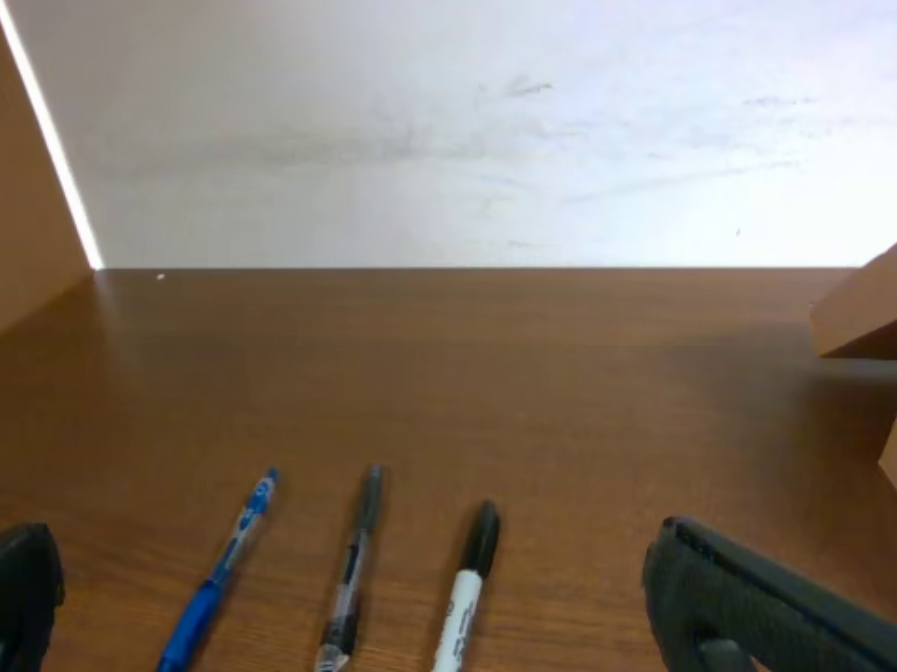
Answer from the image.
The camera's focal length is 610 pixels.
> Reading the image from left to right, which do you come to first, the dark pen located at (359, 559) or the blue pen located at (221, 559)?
The blue pen.
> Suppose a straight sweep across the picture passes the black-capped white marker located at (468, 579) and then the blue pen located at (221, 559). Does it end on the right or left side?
Left.
